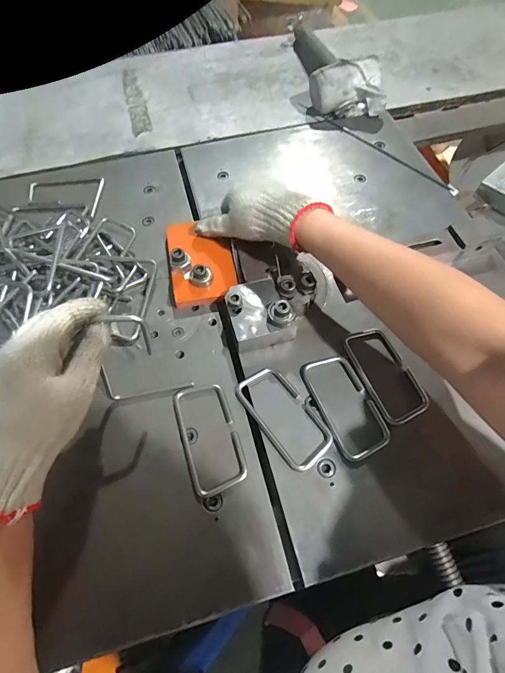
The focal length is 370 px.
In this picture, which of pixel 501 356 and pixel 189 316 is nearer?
pixel 501 356

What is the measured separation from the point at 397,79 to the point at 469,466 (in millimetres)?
719

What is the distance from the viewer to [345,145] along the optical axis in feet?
1.896

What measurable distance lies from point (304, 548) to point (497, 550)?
400 millimetres

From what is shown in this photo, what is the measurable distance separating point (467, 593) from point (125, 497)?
0.284 metres

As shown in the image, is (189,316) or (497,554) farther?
(497,554)

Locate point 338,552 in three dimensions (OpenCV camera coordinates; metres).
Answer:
(0.072, 0.183, 0.310)

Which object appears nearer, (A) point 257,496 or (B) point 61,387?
(B) point 61,387

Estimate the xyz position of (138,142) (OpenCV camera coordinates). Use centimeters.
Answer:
(-18.3, -31.1, 58.9)

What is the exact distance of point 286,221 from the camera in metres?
0.373

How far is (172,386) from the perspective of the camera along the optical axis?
1.249ft

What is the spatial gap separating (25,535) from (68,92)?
71.1 cm

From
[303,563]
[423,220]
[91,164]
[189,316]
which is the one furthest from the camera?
[91,164]

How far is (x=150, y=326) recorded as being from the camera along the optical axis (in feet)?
1.379

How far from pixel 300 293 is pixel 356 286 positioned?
0.070 meters

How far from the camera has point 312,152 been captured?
1.899 feet

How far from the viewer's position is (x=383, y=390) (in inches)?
14.73

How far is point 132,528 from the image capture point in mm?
321

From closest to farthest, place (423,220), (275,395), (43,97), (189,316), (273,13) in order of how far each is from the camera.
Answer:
(275,395)
(189,316)
(423,220)
(43,97)
(273,13)

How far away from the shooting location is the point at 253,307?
393mm

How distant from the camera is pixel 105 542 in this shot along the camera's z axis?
315mm

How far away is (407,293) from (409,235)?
0.677 feet

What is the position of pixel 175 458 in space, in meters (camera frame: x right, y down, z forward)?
(-0.073, 0.115, 0.348)
